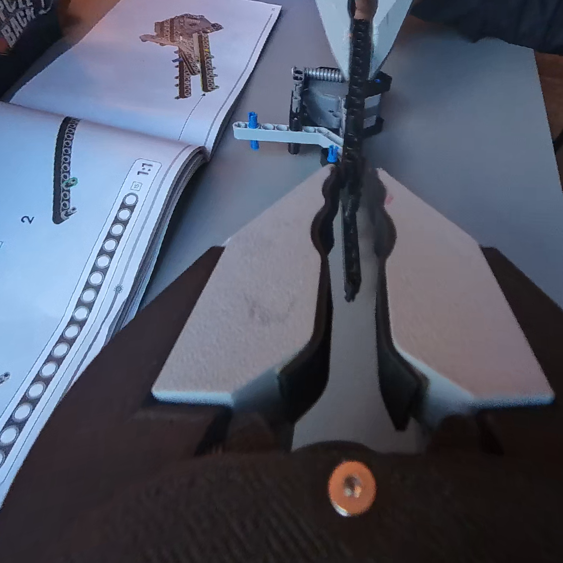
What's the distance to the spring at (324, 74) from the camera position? 23.9 cm
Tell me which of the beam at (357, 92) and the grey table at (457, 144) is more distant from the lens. the grey table
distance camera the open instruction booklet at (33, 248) 21.4 cm
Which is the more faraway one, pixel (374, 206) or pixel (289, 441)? pixel (289, 441)
